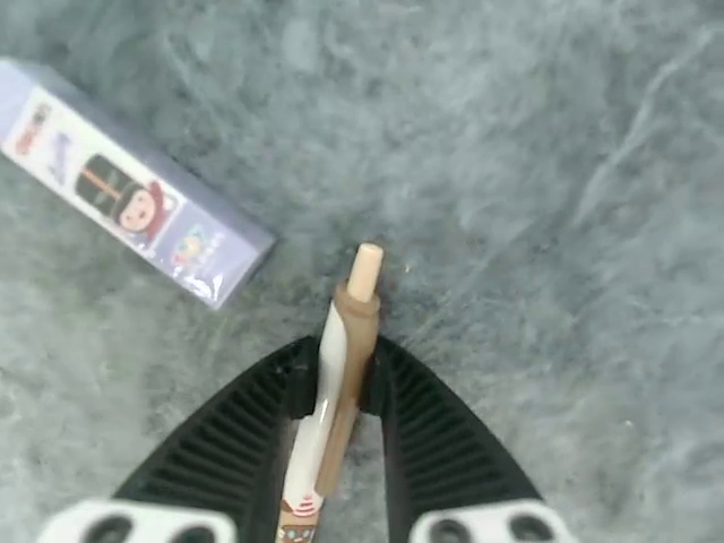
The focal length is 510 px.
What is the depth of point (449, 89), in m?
0.111
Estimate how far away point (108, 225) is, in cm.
11.3
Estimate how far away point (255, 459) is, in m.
0.093
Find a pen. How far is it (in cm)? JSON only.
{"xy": [347, 342], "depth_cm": 12.4}
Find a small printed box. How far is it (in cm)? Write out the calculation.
Position in the image: (96, 163)
Edges: (89, 216), (146, 138)
Size in pixels = sqrt((146 - 89)^2 + (216 - 138)^2) = 97 px
Physical size: about 2.2 cm
Distance = focal length * physical size / size in pixels = 510 * 2.2 / 97 = 11.6 cm
